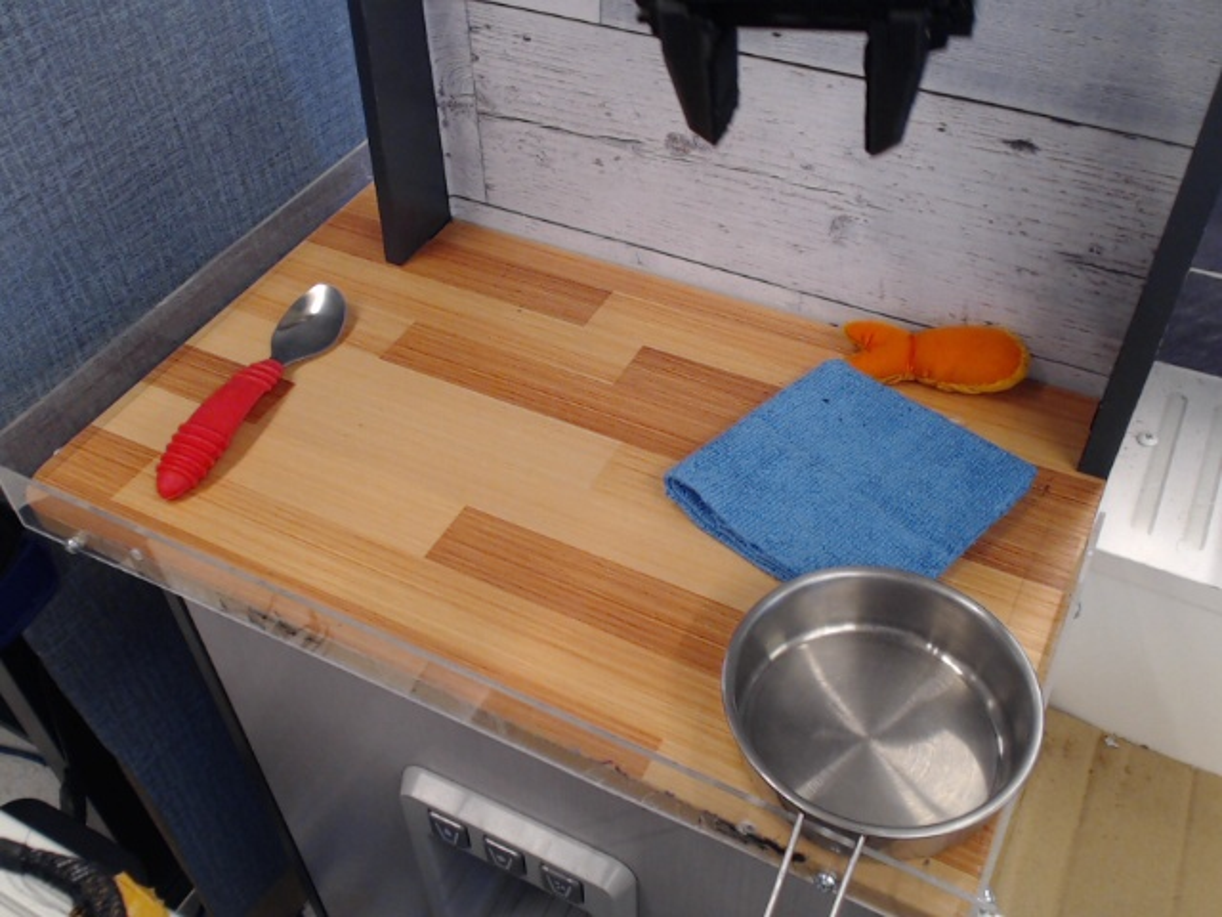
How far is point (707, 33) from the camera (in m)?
0.354
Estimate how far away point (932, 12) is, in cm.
32.8
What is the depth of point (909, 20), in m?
0.322
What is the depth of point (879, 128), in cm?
35.5
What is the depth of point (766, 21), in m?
0.348
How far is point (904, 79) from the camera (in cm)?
33.7
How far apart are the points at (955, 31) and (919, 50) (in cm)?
1.2
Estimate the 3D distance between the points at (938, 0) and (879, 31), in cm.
1.9
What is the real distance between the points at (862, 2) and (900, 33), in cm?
1.7
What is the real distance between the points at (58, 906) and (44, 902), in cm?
0.3
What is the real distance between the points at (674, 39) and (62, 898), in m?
0.282
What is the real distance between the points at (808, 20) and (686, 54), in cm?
3.8
